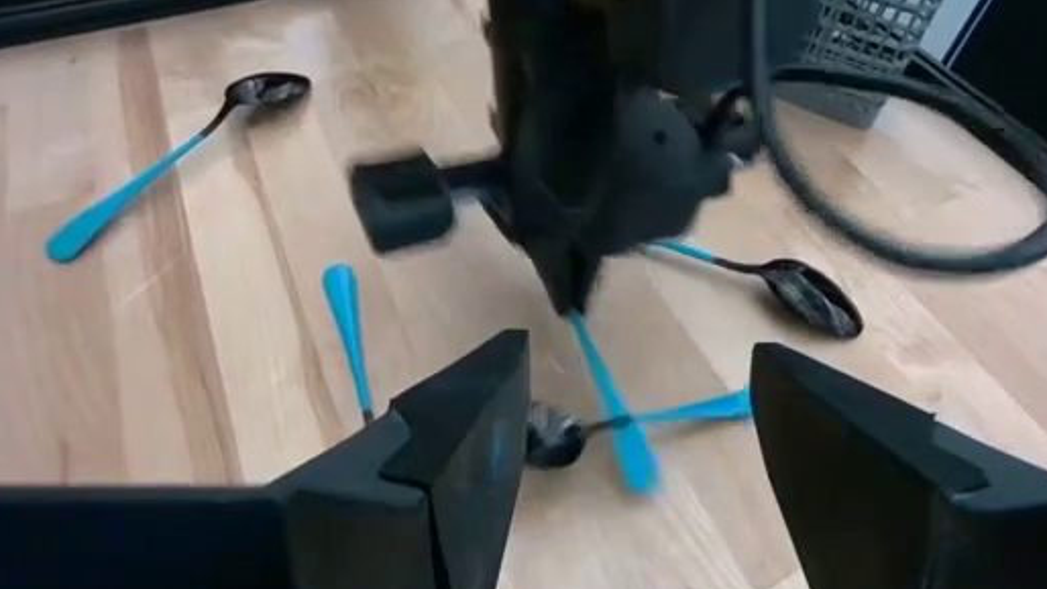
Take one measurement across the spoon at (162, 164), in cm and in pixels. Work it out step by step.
True size ≈ 18.6 cm
Edge pixels: (46, 246), (291, 74)
Apparent size = √((291 - 46)² + (246 - 74)²) = 299 px
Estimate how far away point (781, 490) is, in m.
0.092
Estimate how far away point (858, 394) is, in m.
0.080
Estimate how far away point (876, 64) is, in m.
0.464
